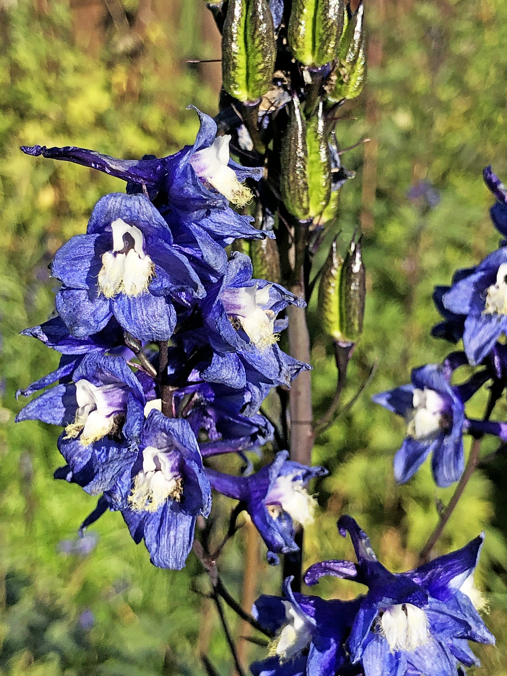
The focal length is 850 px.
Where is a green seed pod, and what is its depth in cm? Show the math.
Pixel: (294, 163)
Edge pixels: (294, 94), (296, 217)
Size in pixels = sqrt((296 - 294)**2 + (217 - 94)**2) = 123 px
True size ~ 2.2 cm
Distance from the camera = focal length * true size / size in pixels = 850 * 2.2 / 123 = 15.2 cm
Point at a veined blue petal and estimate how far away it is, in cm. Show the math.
Pixel: (145, 315)
Edge pixels: (111, 303), (174, 326)
Size in pixels = sqrt((174 - 111)**2 + (326 - 303)**2) = 67 px
True size ~ 1.1 cm
Distance from the camera = focal length * true size / size in pixels = 850 * 1.1 / 67 = 14.0 cm
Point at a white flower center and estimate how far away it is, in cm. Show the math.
Pixel: (125, 263)
Edge pixels: (123, 292), (128, 225)
Size in pixels = sqrt((128 - 123)**2 + (292 - 225)**2) = 67 px
True size ~ 1.1 cm
Distance from the camera = focal length * true size / size in pixels = 850 * 1.1 / 67 = 14.0 cm
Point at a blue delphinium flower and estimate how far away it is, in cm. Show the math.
Pixel: (186, 190)
Edge pixels: (22, 147), (273, 234)
Size in pixels = sqrt((273 - 22)**2 + (234 - 147)**2) = 266 px
True size ~ 4.2 cm
Distance from the camera = focal length * true size / size in pixels = 850 * 4.2 / 266 = 13.4 cm
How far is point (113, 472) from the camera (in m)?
0.14
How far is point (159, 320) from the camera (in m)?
0.14
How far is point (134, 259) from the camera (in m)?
0.13
